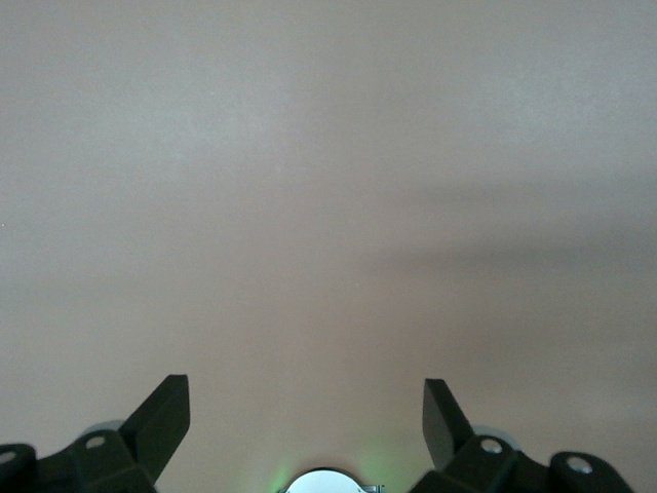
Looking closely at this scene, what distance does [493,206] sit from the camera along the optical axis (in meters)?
0.589

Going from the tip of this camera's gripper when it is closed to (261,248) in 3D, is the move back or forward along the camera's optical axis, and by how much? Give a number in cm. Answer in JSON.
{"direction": "forward", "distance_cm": 44.4}

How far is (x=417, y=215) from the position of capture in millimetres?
594

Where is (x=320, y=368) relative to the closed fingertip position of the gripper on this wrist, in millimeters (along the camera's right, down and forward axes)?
(-8, 131, 492)

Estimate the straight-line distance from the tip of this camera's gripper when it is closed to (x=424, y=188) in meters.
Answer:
0.470

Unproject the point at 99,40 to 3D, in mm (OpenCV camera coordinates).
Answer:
(-321, -290, 543)

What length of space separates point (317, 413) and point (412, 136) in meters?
0.475

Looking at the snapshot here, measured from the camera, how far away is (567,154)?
56.9cm

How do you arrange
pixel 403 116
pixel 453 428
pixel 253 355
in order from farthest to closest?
pixel 253 355 → pixel 403 116 → pixel 453 428

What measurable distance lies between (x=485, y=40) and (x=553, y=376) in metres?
0.531

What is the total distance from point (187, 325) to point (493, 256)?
494 millimetres

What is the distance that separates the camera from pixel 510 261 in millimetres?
608

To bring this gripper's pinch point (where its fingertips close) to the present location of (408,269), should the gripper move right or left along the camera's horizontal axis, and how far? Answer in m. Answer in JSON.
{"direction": "right", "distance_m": 0.128}

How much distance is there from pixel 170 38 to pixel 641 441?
3.218 feet

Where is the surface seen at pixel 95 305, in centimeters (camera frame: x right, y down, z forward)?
(-38.0, 8.8, 63.6)

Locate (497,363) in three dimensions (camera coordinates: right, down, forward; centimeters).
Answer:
(27.1, 18.4, 64.8)

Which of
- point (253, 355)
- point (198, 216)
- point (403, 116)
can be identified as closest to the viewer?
point (403, 116)

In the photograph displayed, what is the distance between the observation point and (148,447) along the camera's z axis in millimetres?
118

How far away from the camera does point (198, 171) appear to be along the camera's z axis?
22.94 inches

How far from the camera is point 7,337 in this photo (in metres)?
0.651

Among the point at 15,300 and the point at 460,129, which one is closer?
the point at 460,129

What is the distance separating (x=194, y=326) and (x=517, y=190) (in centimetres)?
54.2

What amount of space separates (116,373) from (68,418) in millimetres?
131

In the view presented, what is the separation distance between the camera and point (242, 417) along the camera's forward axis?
2.235ft

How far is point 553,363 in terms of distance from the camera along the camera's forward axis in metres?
0.646

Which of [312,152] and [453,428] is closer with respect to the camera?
[453,428]

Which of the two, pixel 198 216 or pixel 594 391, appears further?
pixel 594 391
